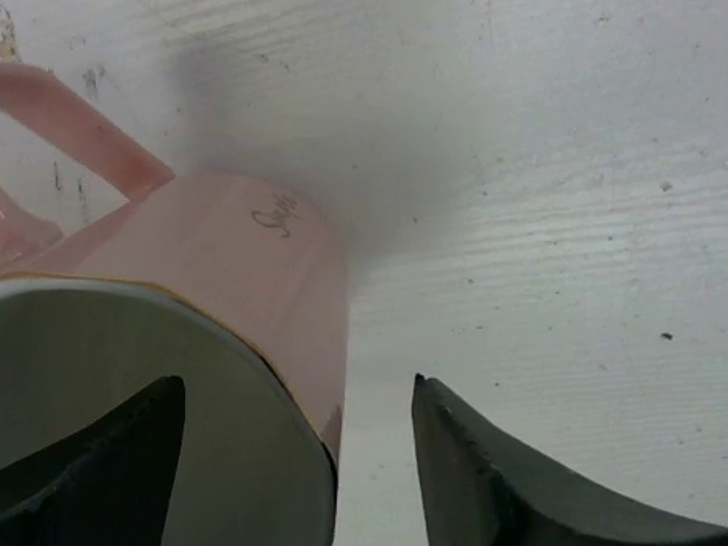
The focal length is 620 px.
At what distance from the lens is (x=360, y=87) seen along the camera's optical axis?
18.6 cm

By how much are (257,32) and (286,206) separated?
52 mm

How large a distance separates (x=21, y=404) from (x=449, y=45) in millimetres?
144

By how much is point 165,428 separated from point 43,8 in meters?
0.135

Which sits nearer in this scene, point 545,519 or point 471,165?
point 545,519

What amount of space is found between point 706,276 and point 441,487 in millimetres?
134

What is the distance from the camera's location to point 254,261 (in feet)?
0.412

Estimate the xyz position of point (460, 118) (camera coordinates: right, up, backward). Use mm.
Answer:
(28, 45, -188)

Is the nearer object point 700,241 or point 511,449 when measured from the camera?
point 511,449

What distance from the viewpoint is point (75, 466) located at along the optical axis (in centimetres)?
8.6

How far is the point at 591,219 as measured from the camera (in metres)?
0.197

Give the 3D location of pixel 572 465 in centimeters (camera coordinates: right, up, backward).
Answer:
(7.8, -7.2, -23.4)

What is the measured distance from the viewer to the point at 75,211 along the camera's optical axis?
20.6cm

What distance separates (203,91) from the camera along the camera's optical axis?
189mm

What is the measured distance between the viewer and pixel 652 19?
6.89 inches

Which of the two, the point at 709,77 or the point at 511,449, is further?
the point at 709,77

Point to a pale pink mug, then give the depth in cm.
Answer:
[238,265], 11.9 cm

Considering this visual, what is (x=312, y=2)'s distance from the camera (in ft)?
0.583
